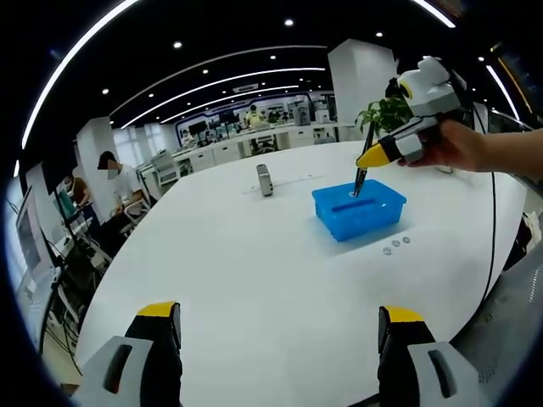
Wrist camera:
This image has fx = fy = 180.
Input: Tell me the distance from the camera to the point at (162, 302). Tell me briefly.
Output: Around 23.5 cm.
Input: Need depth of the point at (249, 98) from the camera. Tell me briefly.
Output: Around 445.6 cm.
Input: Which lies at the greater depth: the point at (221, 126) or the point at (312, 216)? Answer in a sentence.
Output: The more distant is the point at (221, 126).
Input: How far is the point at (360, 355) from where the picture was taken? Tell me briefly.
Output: Looks like 13.8 cm.
